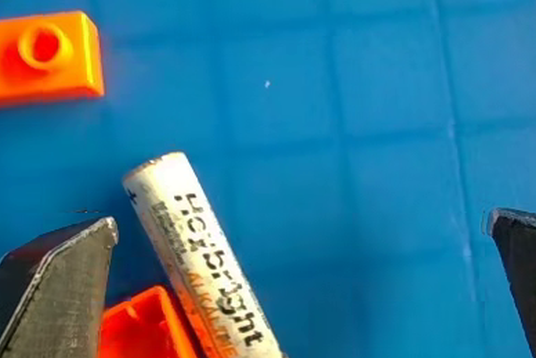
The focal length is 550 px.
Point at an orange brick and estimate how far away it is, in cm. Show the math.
Position in the image: (37, 58)
Edge pixels: (12, 19), (21, 103)
Span in pixels = √((21 − 12)² + (103 − 19)²) = 84 px
Actual span ≈ 1.6 cm
Distance = focal length × actual span / span in pixels = 550 × 1.6 / 84 = 10.5 cm
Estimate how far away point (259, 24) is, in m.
0.120
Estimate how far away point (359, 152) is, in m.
0.120
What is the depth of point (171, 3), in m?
0.120
